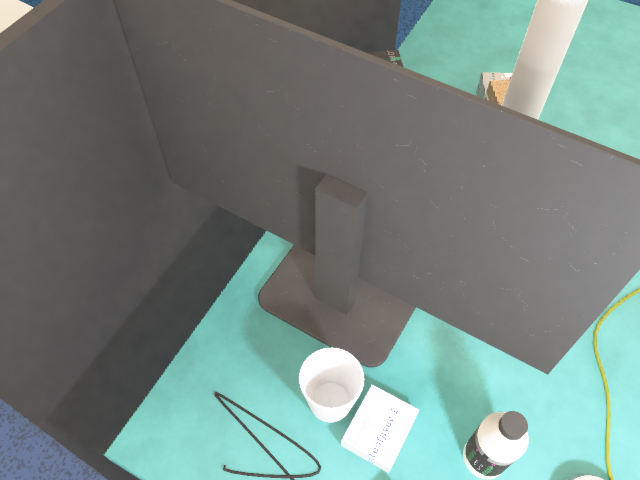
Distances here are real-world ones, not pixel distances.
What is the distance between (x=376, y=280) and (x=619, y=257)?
0.343 metres

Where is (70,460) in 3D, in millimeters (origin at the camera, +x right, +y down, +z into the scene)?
(-600, 530, 1440)

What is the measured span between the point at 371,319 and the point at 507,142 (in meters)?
0.435

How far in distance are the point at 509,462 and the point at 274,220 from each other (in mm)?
439

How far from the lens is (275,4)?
1031mm

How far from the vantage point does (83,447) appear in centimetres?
106.4

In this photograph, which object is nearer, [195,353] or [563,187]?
[563,187]

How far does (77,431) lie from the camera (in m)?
1.022

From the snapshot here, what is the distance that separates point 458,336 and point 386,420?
0.596 ft

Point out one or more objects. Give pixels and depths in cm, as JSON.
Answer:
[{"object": "cup", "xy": [331, 383], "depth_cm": 85.0}]

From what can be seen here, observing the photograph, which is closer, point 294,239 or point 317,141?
point 317,141

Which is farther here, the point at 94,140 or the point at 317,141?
the point at 94,140

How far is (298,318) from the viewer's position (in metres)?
0.900

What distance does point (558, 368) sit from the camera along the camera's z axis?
2.847 feet

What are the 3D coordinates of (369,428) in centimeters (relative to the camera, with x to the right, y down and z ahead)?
(6.5, 24.9, 79.0)

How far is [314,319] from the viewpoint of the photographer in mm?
899

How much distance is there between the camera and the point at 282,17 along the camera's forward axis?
1.073 meters

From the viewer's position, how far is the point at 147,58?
72.9 cm
